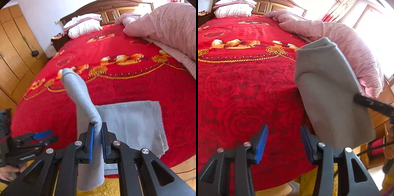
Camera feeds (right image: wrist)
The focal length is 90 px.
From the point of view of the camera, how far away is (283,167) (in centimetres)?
12.1

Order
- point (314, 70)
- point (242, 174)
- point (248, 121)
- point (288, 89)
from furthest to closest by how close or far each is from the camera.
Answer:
point (288, 89)
point (314, 70)
point (248, 121)
point (242, 174)

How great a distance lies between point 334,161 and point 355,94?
115mm

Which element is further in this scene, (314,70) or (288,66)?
(288,66)

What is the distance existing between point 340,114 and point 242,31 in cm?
59.1

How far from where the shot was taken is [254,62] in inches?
8.73

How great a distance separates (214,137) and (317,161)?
147mm

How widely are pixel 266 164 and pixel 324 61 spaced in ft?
0.66

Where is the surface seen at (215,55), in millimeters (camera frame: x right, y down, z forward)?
(-234, -137, 179)

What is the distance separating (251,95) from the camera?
0.16m

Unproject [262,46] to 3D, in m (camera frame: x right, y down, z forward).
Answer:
(-0.118, -0.197, 0.298)

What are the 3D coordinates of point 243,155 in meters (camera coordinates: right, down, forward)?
(-0.040, 0.045, 0.054)

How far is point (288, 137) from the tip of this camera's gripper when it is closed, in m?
0.04

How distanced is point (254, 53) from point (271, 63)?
7.3cm

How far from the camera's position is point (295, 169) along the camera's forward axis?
127 millimetres

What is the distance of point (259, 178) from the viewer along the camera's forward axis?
0.09 meters

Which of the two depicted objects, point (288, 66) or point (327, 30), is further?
point (327, 30)

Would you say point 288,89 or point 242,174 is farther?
point 288,89

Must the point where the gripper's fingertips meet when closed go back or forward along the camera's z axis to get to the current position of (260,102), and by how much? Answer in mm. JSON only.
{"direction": "forward", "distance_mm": 39}

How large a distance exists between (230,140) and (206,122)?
53 mm

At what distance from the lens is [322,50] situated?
148mm

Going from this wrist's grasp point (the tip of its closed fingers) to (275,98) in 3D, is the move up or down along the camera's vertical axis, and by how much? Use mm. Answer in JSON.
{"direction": "up", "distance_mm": 42}

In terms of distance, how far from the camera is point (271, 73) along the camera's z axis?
0.732ft

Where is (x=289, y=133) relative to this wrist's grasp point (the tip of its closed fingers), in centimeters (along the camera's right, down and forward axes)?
(0.6, 2.4, 3.3)

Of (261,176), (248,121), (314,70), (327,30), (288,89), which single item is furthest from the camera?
(327,30)

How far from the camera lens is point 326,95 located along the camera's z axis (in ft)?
0.54

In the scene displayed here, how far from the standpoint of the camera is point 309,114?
0.633 ft
